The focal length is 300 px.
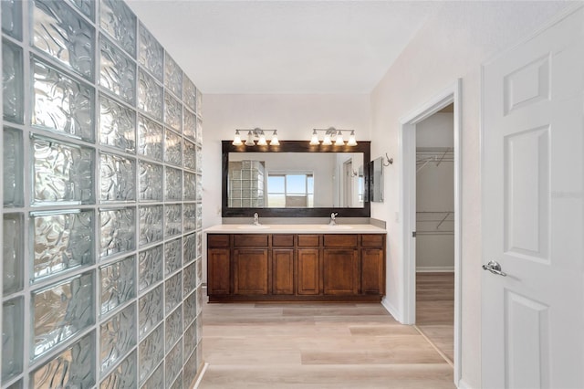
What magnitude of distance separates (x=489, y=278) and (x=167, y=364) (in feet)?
5.74

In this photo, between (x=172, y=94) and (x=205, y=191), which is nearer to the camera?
(x=172, y=94)

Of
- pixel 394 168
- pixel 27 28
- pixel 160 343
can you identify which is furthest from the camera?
pixel 394 168

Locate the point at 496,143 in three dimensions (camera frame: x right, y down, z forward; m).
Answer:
(1.05, -0.26, 1.54)

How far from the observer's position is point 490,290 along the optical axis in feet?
5.24

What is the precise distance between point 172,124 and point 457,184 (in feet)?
5.76

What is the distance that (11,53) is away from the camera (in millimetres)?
674

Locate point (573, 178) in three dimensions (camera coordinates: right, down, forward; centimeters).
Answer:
(106, -6, 112)

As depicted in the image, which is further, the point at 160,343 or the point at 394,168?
the point at 394,168

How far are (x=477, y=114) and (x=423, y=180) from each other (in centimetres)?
332

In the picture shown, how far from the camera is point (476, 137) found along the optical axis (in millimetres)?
1734

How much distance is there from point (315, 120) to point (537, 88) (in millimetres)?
2979

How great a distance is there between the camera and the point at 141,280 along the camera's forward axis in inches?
49.7

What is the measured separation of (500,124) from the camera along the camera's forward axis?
151cm

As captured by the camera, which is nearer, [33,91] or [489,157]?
[33,91]

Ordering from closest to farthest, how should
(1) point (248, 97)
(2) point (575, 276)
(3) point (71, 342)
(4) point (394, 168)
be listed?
(3) point (71, 342) < (2) point (575, 276) < (4) point (394, 168) < (1) point (248, 97)

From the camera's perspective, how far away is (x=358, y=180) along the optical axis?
412 cm

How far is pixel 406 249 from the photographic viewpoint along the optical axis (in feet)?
9.59

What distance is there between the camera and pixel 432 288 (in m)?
4.04

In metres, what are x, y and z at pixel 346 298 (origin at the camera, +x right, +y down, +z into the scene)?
(0.64, 1.21, 3.50)

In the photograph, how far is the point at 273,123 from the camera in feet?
13.5

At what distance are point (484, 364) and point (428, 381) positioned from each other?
52 cm

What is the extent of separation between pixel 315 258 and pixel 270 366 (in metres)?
1.46
